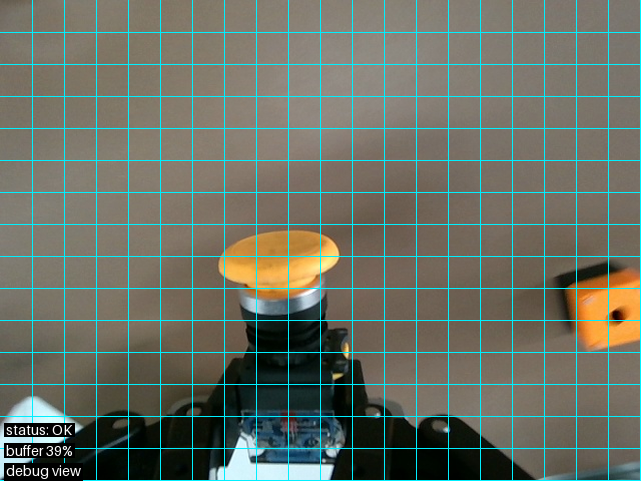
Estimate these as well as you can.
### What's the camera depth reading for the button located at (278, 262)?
12.5 cm

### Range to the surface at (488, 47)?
43.5 cm

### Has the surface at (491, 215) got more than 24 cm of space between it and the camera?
Yes

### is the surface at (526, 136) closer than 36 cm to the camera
No

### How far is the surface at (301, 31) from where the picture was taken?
44.3 cm

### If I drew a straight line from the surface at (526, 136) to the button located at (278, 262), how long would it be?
44.5 cm

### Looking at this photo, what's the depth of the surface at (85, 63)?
47.0 cm

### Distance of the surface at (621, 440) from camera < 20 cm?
No

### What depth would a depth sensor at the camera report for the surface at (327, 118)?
47.2 cm

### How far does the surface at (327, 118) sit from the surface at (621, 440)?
65.2 cm

